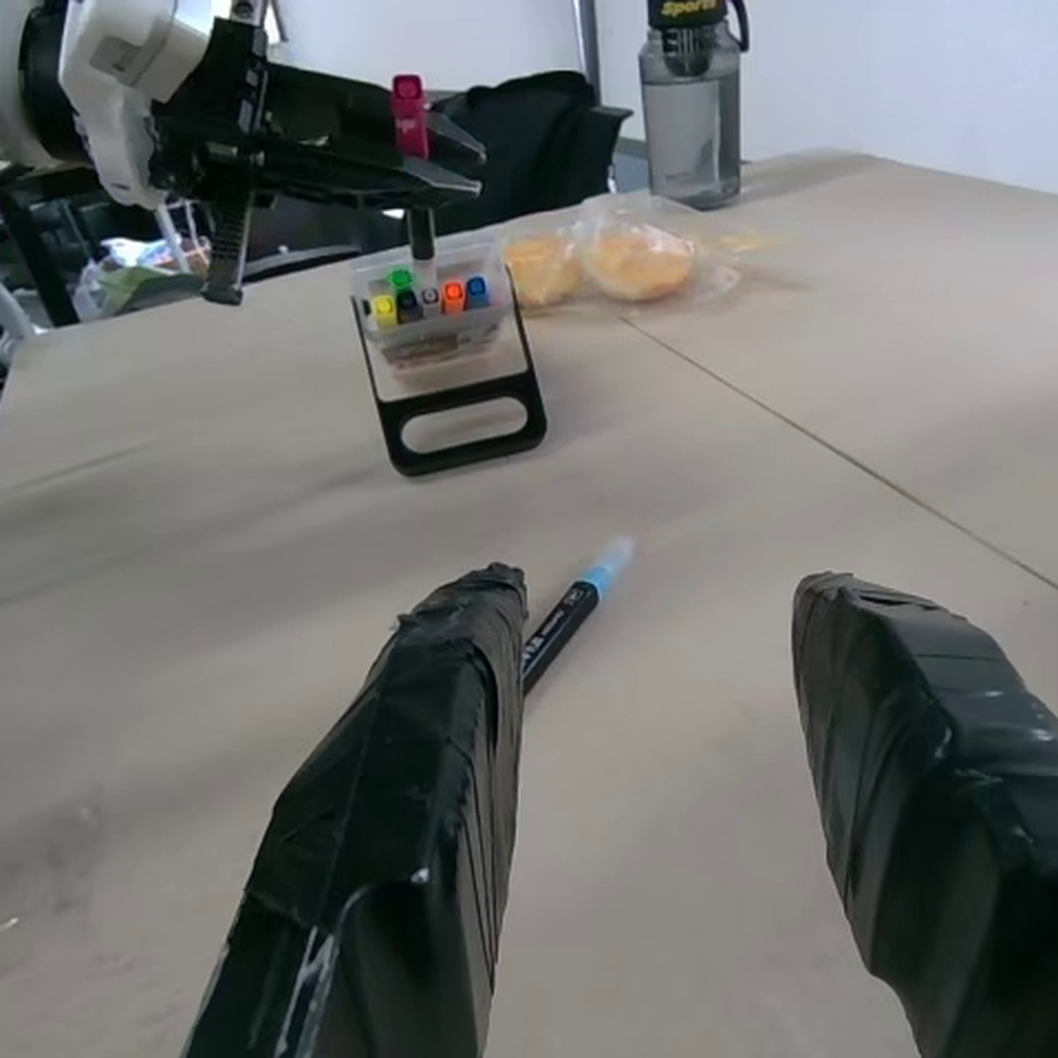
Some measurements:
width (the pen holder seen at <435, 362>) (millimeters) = 79
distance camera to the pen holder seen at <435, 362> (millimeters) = 402
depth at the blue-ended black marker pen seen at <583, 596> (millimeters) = 295
